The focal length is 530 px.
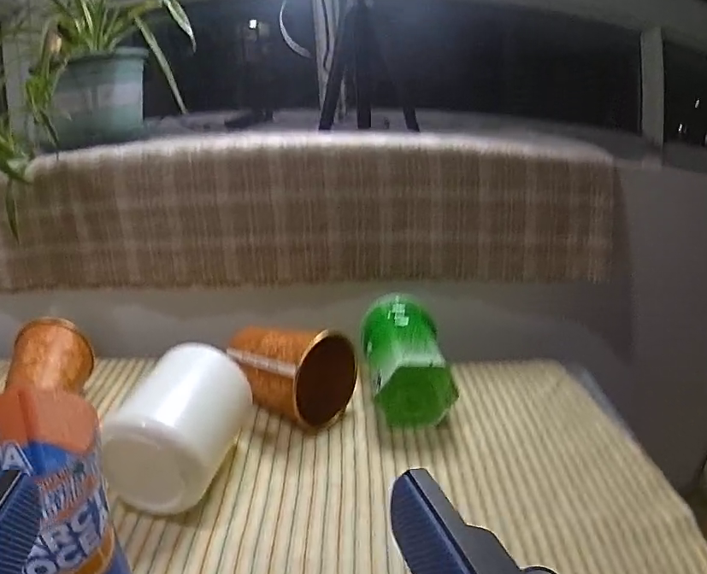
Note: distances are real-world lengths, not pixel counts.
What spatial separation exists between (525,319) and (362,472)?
27.2 centimetres

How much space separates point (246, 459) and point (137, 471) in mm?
90

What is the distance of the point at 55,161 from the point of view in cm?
43.1

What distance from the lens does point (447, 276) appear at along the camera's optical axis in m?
0.50

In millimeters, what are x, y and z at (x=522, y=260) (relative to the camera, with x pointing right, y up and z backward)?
(167, 27, -498)

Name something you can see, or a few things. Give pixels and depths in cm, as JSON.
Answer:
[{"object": "green cup", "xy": [406, 364], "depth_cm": 35.9}]

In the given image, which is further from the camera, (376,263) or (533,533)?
(376,263)

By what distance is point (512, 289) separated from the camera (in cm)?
51.1

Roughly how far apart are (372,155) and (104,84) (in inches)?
12.58

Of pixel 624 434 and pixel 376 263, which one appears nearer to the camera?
pixel 624 434

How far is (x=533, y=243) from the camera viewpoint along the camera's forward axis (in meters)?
0.49

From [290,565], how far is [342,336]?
0.563 feet

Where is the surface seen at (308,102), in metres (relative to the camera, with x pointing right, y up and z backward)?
(-0.089, 0.434, -1.186)

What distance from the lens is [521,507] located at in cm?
30.1

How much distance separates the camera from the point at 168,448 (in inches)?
9.98

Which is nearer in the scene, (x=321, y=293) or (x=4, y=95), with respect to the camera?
(x=321, y=293)

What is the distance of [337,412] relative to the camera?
0.39 metres

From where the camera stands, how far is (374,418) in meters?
0.39
